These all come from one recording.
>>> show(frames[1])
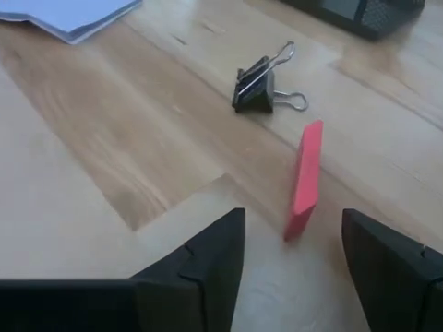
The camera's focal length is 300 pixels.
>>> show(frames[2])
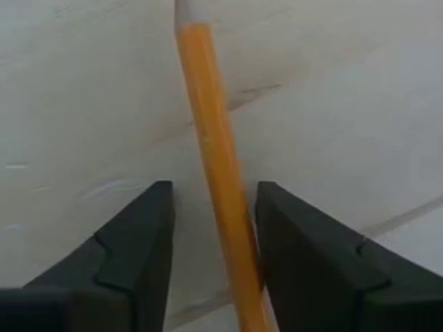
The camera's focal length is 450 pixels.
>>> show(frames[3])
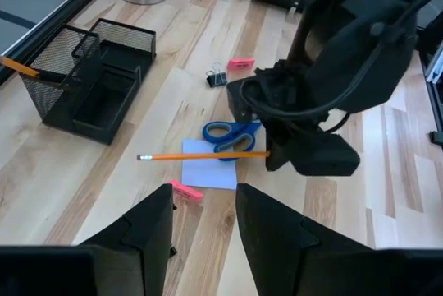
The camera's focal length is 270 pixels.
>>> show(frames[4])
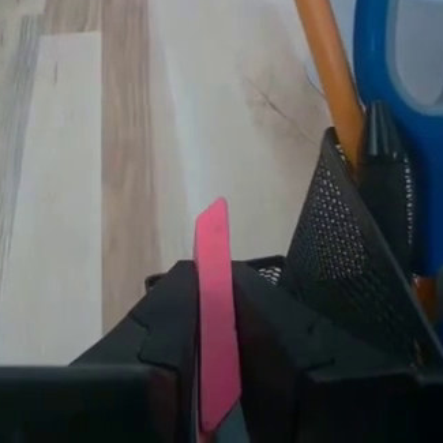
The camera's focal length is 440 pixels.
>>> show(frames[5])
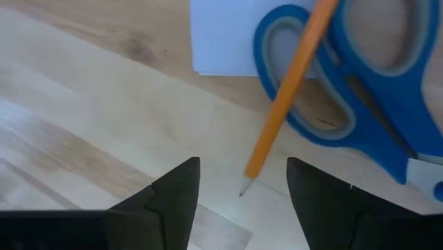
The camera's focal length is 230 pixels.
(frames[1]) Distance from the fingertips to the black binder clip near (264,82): 77 mm.
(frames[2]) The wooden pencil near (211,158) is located 12 mm from the end effector's fingertips.
